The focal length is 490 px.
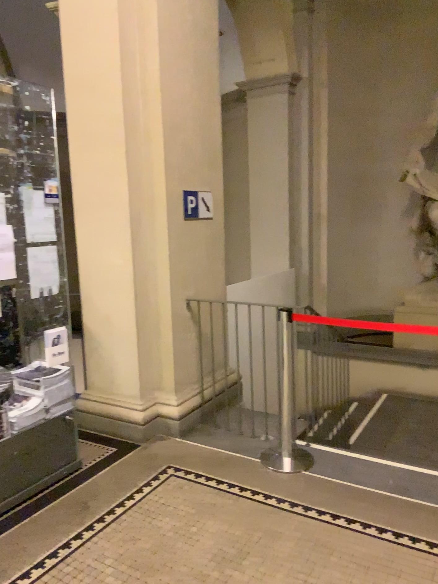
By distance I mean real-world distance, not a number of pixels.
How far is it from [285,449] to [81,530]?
4.37 ft

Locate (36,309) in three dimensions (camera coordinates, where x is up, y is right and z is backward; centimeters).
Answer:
(-11, -114, -307)

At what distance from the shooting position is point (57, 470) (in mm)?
3122

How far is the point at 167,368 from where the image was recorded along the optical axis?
3.71 meters

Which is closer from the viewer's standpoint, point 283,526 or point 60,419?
point 283,526

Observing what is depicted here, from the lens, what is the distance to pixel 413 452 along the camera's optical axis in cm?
433

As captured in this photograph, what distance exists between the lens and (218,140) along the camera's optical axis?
4142 mm

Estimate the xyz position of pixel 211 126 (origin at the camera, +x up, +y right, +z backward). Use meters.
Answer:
(1.36, -0.06, -4.03)

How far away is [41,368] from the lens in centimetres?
316

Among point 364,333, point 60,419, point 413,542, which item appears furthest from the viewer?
point 60,419

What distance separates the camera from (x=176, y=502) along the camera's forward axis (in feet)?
9.17

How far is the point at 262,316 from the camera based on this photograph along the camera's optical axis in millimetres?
3426

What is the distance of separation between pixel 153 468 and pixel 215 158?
2.46m

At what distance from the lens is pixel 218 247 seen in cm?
420

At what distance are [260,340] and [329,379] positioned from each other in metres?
0.89

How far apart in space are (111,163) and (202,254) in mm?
1020

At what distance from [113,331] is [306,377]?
57.4 inches

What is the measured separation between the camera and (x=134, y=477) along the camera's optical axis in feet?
10.1

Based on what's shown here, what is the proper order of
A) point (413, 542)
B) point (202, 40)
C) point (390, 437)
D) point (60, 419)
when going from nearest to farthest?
1. point (413, 542)
2. point (60, 419)
3. point (202, 40)
4. point (390, 437)

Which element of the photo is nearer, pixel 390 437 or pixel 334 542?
pixel 334 542

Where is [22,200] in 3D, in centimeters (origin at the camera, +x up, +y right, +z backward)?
(52, -112, -281)

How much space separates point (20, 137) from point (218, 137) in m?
1.82
